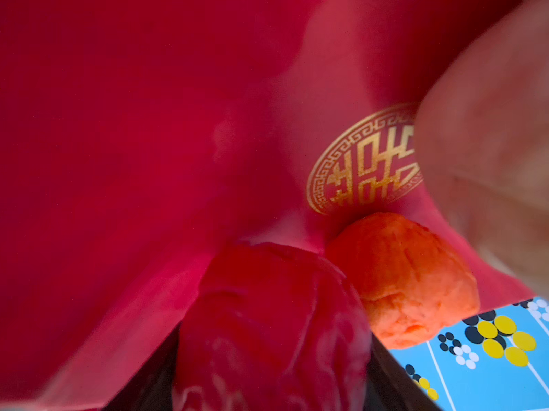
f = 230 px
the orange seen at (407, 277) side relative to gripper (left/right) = Right.
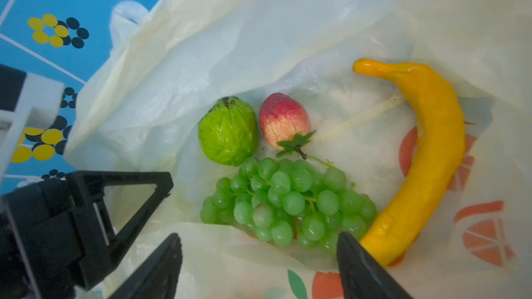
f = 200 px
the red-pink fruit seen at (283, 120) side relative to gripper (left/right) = Right.
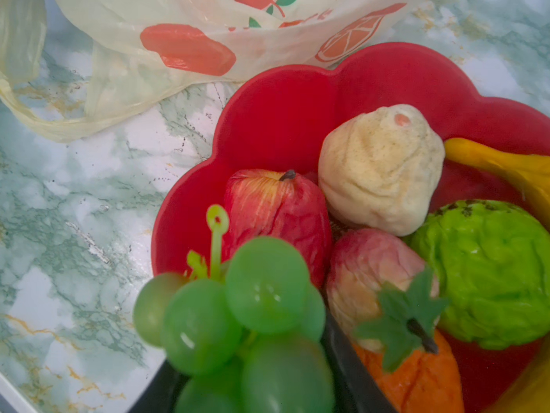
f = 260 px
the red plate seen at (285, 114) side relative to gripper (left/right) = Right.
